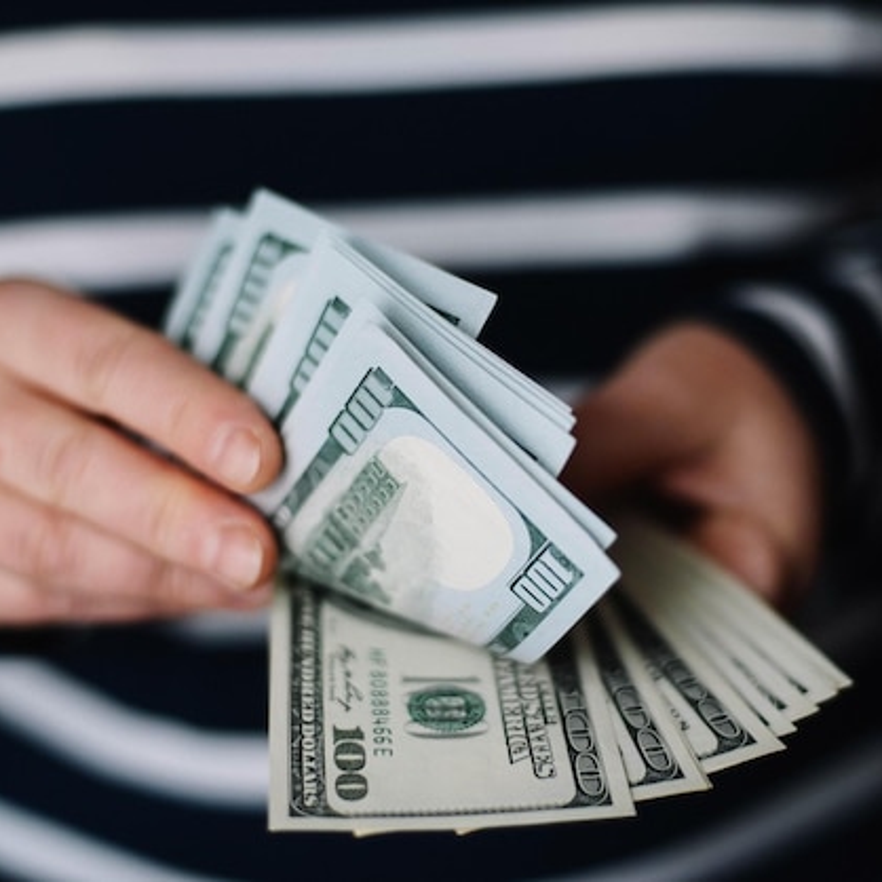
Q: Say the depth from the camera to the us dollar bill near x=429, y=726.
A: 35.8 cm
